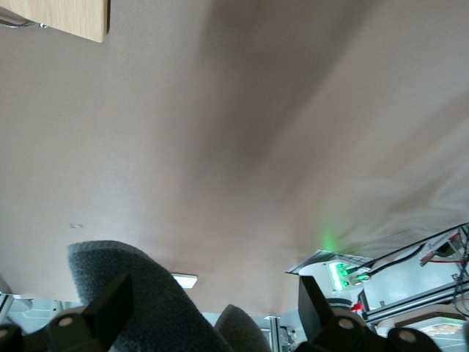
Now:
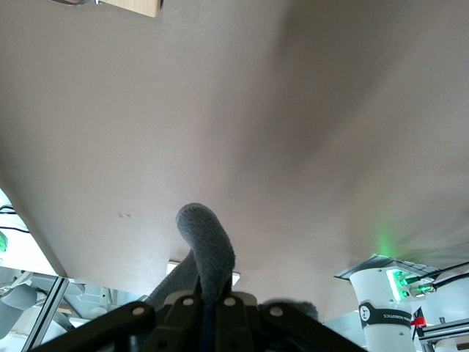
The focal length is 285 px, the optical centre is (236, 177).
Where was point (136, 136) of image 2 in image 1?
[87, 149]
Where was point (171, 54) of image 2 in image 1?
[119, 75]
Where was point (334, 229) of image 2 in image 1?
[281, 229]
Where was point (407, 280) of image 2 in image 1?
[347, 271]
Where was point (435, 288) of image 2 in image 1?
[370, 276]
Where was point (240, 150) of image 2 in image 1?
[190, 161]
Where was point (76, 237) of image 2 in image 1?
[23, 251]
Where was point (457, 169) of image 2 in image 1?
[379, 174]
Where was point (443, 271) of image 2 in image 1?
[377, 260]
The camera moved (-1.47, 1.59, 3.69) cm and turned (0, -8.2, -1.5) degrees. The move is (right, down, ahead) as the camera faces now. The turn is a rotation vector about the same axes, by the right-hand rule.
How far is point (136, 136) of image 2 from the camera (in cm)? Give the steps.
Match in image 1: (87, 149)
Lens distortion: small
Without the rotation = (87, 149) rotated by (0, 8.2, 1.5) degrees = (136, 148)
Parallax in y = 148 - 136 = 12 px
Pixels from centre = 148 - 177 = -29 px
Depth = (focal length · move down - pixels from centre · move ahead) / parallax = (285 · 1.59 - (-29) · 3.69) / 12 = (453.15 - (-107.01)) / 12 = 560.16 / 12 = 46.7 cm
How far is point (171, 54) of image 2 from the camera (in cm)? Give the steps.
Match in image 1: (119, 75)
Lens distortion: small
Without the rotation = (119, 75) rotated by (0, 8.2, 1.5) degrees = (167, 77)
Parallax in y = 77 - 54 = 23 px
Pixels from centre = 77 - 177 = -100 px
Depth = (focal length · move down - pixels from centre · move ahead) / parallax = (285 · 1.59 - (-100) · 3.69) / 23 = (453.15 - (-369)) / 23 = 822.15 / 23 = 35.7 cm
